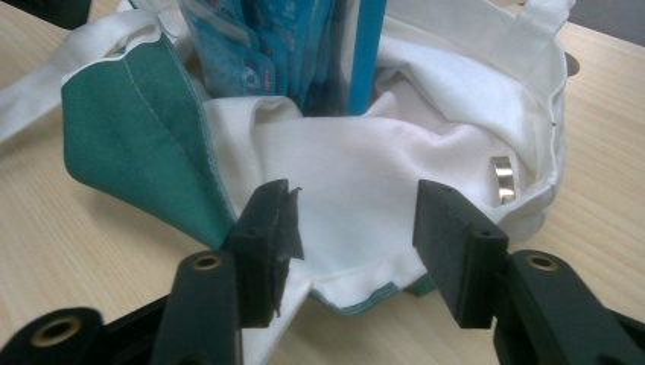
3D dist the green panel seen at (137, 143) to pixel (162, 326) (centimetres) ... 13.3
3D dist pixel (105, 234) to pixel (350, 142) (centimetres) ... 14.9
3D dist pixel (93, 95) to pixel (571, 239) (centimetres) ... 27.0
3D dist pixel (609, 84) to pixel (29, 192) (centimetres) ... 42.9
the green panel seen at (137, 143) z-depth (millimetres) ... 161
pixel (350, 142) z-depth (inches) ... 6.7
